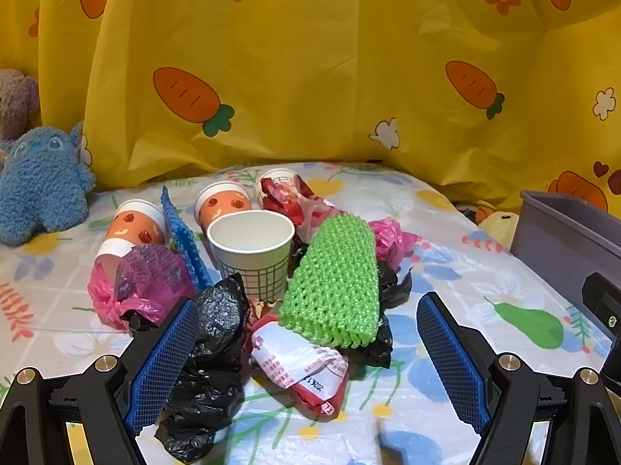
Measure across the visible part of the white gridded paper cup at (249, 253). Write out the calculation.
Actual size: about 5.9 cm
Edge pixels: (210, 247), (288, 259)
Size in the image = sqrt((288 - 210)^2 + (259 - 247)^2) = 79 px
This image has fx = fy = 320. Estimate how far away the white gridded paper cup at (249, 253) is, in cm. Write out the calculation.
Depth = focal length * actual size / size in the image = 320 * 5.9 / 79 = 23.9 cm
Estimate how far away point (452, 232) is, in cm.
39.4
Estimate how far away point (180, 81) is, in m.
0.475
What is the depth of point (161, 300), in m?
0.219
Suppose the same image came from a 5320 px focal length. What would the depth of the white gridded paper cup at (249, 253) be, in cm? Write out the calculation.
Depth = focal length * actual size / size in the image = 5320 * 5.9 / 79 = 397.3 cm
